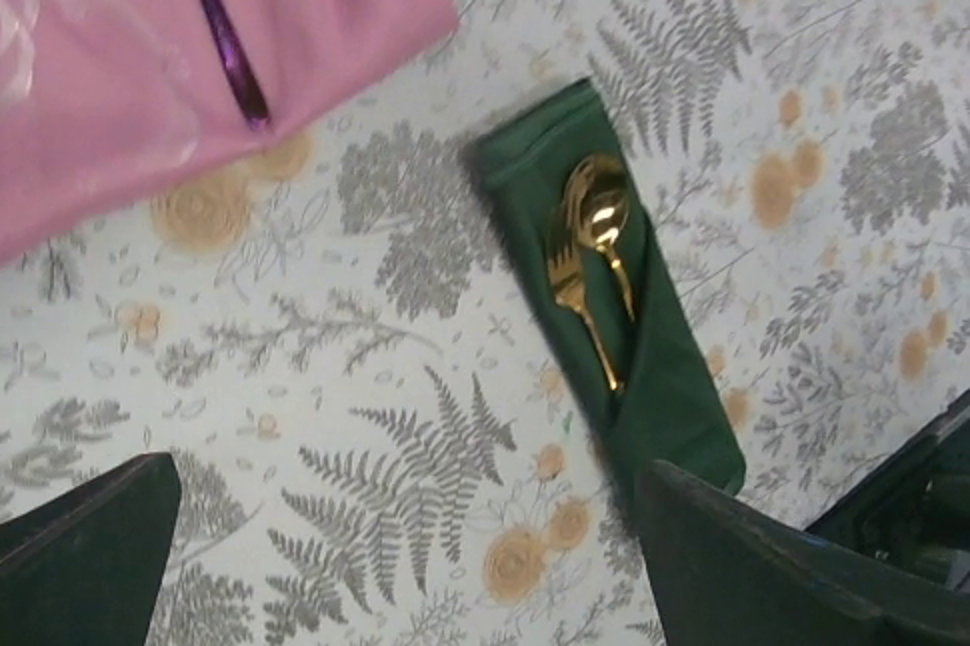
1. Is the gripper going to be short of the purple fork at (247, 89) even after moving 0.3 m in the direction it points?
Nope.
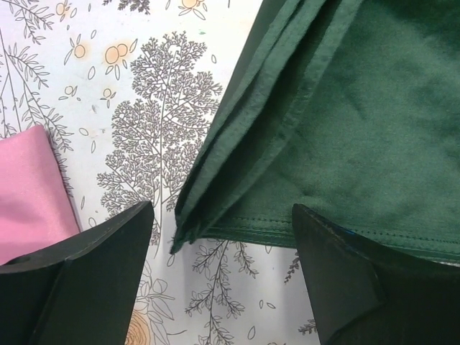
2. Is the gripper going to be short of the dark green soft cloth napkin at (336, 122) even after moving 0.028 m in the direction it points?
Yep.
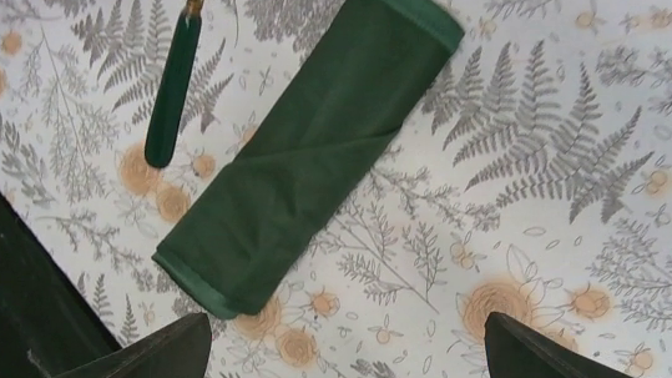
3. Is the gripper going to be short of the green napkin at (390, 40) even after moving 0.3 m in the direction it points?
Nope.
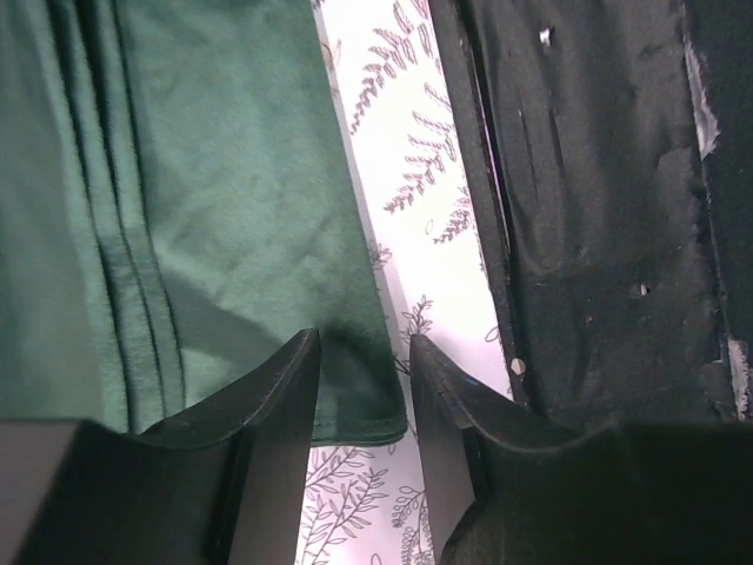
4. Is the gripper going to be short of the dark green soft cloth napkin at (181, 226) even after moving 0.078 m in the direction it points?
Nope.
